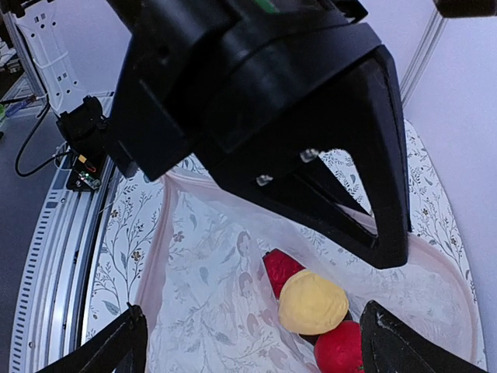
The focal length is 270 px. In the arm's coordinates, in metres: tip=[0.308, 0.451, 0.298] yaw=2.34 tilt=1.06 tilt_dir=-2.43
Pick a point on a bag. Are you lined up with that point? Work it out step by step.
Bag: pixel (206, 298)
Where the gripper would land if it went straight down: (235, 341)
Offset right in the image ≈ -0.043 m
Offset up in the image ≈ 0.063 m
Image right, in the arm's axes = (cos(yaw), sin(yaw)) = (cos(2.34), sin(2.34)) = (-0.696, 0.718)
Image up, in the arm's axes = (-sin(yaw), cos(yaw)) = (-0.718, -0.696)
Move = offset right * image right + offset up * image up = -0.043 * (-0.696, 0.718) + 0.063 * (-0.718, -0.696) = (-0.015, -0.075) m
Target = tip + move = (0.308, 0.451) + (-0.015, -0.075) = (0.293, 0.376) m
Distance to move = sqrt((-0.015)^2 + (-0.075)^2) = 0.076 m
Lined up (within 0.02 m)? 0.076 >= 0.02, so no
